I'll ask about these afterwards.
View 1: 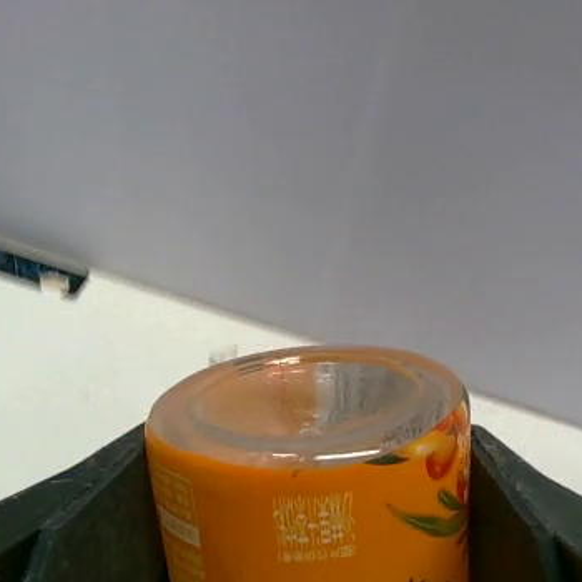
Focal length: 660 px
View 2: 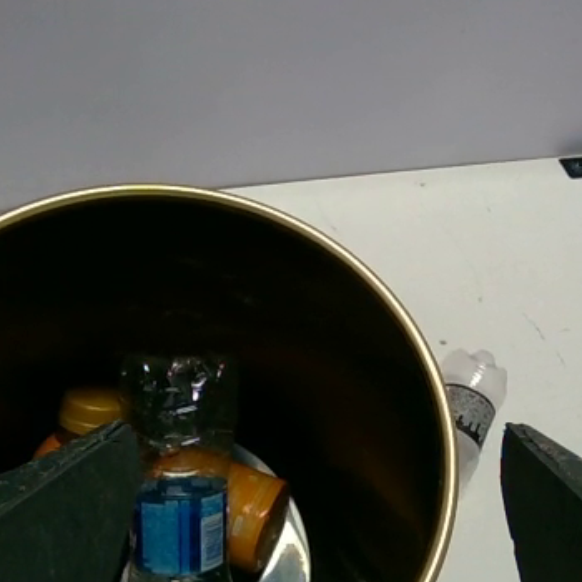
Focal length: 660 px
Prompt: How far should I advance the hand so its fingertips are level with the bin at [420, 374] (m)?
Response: 0.087 m from the fingertips.

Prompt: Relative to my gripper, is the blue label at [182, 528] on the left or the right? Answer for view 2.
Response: Left!

